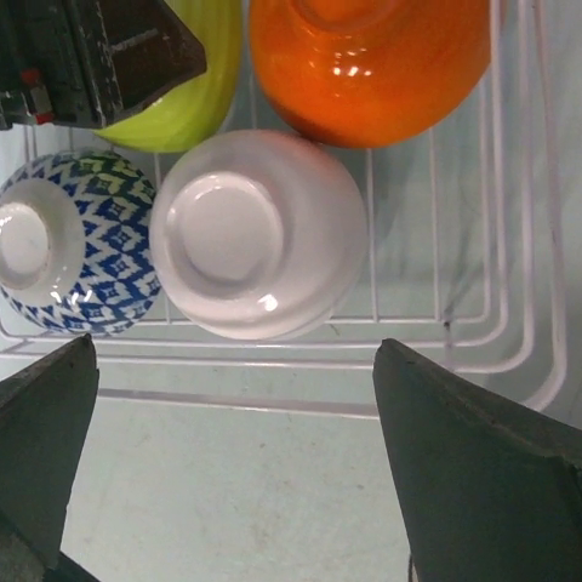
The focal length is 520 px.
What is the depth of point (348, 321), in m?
0.284
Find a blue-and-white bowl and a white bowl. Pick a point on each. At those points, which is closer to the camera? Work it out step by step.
Blue-and-white bowl: at (66, 243), depth: about 26.9 cm
White bowl: at (258, 223), depth: about 22.5 cm
Depths: 22.5 < 26.9
Answer: white bowl
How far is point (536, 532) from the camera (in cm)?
6.9
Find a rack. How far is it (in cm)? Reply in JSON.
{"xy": [458, 294], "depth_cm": 26.6}
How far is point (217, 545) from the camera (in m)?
0.333
